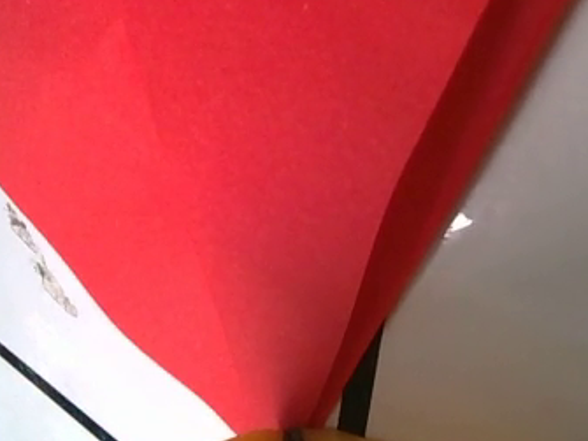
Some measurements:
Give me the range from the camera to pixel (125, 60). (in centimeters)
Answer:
9.2 centimeters.
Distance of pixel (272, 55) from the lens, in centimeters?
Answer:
7.6 centimeters.
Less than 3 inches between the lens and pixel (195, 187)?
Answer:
No.
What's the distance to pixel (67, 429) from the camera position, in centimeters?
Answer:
14.0 centimeters.
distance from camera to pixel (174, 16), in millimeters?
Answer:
84 millimeters.
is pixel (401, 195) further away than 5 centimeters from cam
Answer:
Yes.
